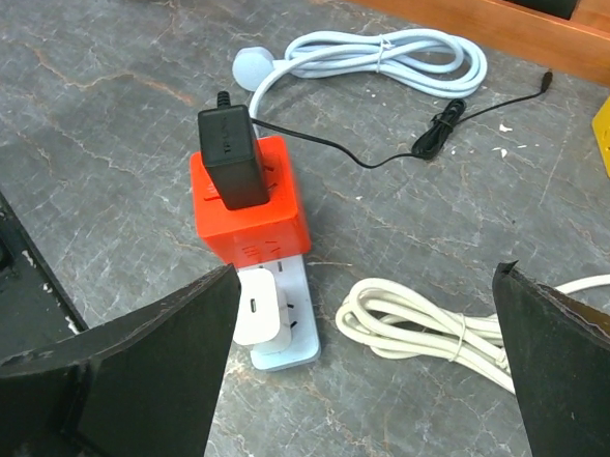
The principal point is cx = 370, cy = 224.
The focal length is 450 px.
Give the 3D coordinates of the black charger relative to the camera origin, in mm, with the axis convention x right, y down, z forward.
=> -71, -43, 222
